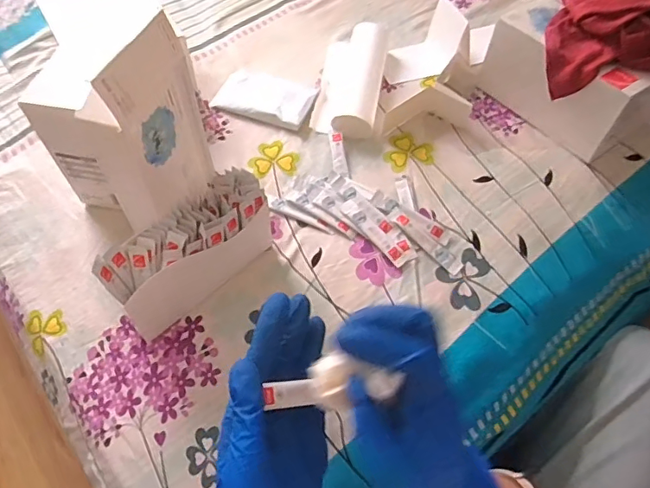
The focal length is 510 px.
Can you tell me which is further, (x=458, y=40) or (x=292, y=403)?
(x=458, y=40)

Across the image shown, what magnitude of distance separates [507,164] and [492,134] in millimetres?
58

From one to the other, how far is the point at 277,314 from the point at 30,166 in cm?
46.8

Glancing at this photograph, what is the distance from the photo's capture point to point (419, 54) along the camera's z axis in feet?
2.38

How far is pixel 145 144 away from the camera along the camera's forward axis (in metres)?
0.45

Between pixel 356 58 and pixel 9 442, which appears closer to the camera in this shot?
pixel 356 58

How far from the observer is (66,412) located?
0.51 meters

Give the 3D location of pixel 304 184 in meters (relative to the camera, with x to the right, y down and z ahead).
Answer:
(-0.024, -0.070, 0.601)

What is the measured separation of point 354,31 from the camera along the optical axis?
29.24 inches

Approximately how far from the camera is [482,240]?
0.57 meters

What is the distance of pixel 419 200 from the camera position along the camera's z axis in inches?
23.70

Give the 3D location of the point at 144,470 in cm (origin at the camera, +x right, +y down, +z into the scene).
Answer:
(-16.2, 20.3, 45.5)

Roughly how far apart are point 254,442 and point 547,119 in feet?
1.78

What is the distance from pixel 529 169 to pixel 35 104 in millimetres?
539

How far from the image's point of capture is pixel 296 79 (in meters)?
0.72

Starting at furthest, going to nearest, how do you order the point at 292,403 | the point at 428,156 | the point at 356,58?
the point at 356,58
the point at 428,156
the point at 292,403

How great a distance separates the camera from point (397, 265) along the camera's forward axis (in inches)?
21.72

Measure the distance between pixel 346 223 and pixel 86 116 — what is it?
284 millimetres

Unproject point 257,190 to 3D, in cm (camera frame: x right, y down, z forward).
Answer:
(-6.5, -5.1, 48.5)

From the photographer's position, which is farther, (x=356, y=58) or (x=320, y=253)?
(x=356, y=58)

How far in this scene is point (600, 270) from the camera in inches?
22.72

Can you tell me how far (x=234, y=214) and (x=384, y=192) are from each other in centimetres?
20.2

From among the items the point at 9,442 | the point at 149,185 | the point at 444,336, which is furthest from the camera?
the point at 9,442
